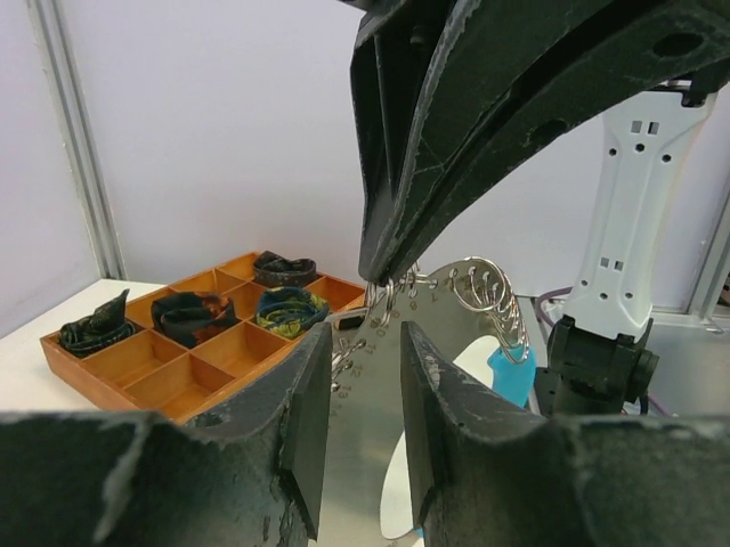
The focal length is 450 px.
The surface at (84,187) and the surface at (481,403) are 34.4 in apart.
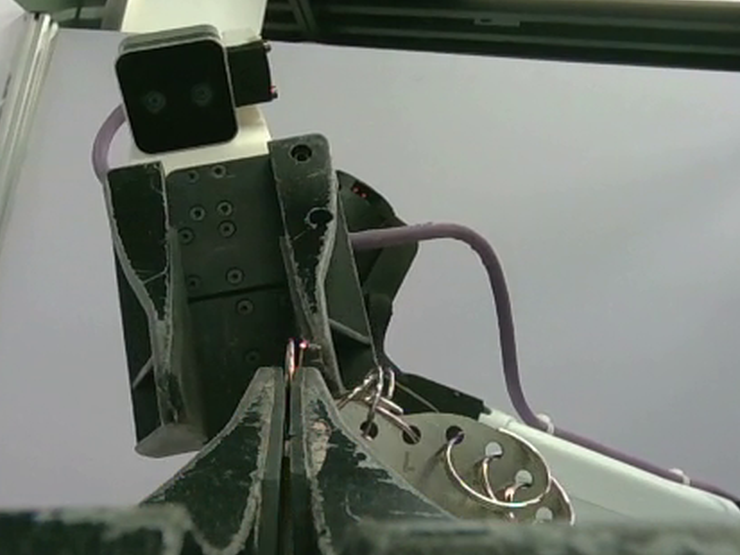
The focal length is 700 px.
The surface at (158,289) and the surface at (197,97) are 3.4 in apart.
